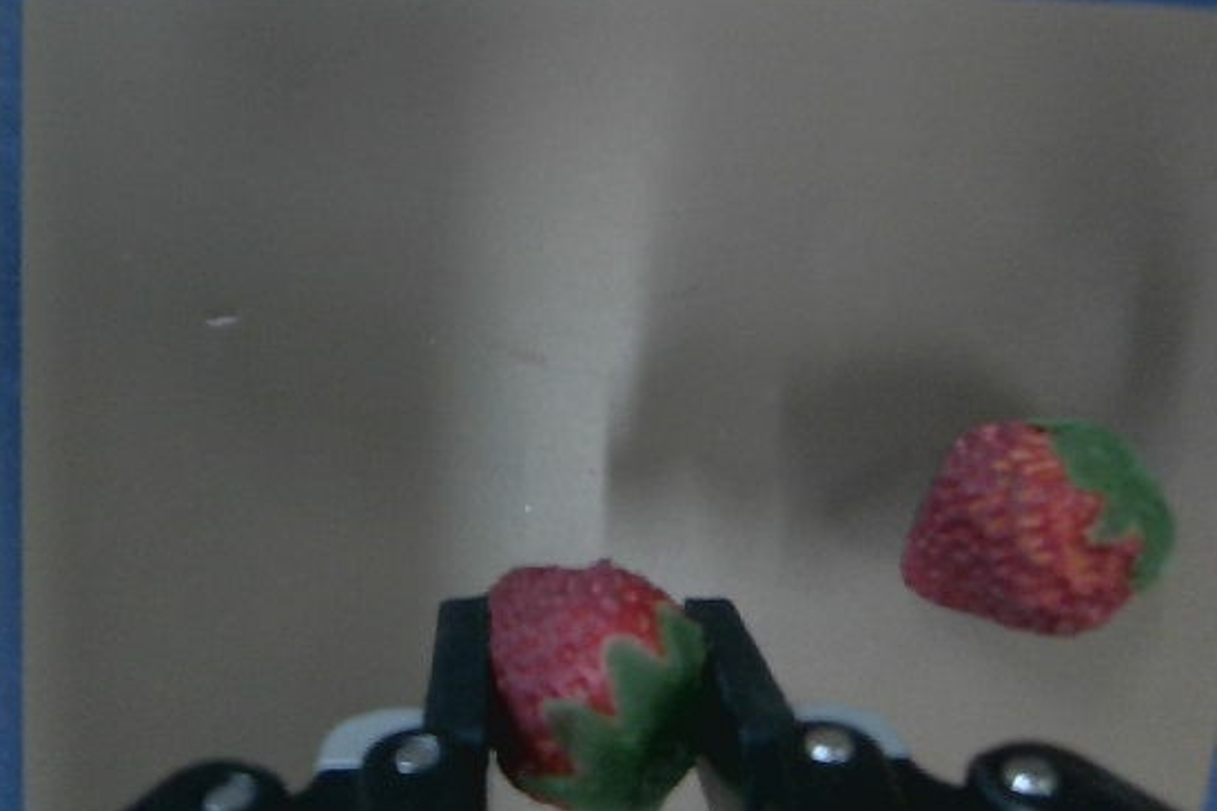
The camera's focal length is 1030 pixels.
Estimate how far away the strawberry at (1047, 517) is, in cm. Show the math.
True span ≈ 3.1 cm
Edges: (1013, 625), (1078, 422)
Span in pixels = sqrt((1078 - 1013)^2 + (625 - 422)^2) = 213 px
Depth = focal length * true span / span in pixels = 1030 * 3.1 / 213 = 15.0 cm
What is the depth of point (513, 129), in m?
0.182
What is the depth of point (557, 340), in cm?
18.6
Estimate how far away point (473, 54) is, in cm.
18.2
